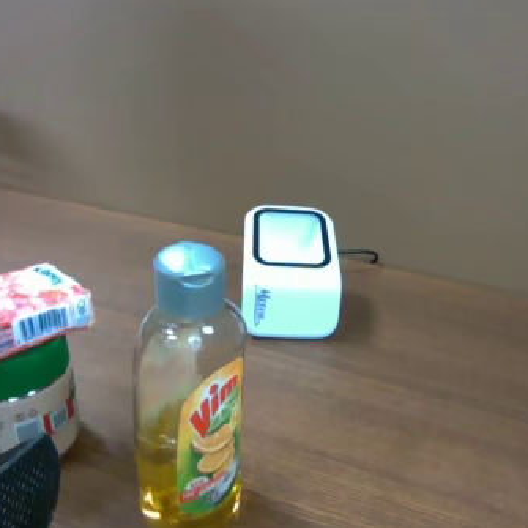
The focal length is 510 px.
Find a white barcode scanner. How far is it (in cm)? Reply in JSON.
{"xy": [290, 303], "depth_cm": 45.6}
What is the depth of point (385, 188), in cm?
60.4
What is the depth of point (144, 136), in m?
0.672
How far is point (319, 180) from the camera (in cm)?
62.3
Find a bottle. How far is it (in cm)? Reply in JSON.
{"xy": [193, 333], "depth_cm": 22.9}
